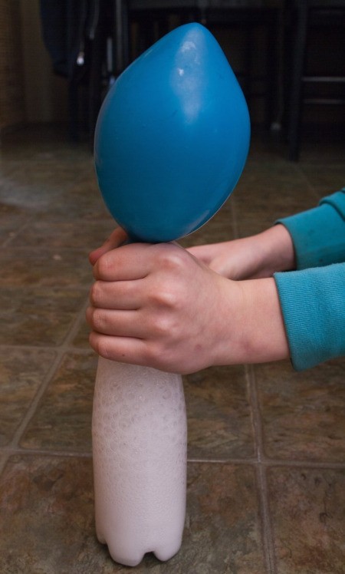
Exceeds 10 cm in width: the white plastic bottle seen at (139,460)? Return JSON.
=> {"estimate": false}
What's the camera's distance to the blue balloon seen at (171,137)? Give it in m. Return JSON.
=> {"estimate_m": 0.616}
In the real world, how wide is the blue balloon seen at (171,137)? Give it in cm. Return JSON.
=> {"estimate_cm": 10.0}
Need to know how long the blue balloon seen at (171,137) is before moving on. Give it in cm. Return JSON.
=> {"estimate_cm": 14.6}
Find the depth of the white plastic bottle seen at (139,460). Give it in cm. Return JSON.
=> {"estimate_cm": 69.4}
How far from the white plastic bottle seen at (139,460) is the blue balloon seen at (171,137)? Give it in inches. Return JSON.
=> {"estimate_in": 9.3}
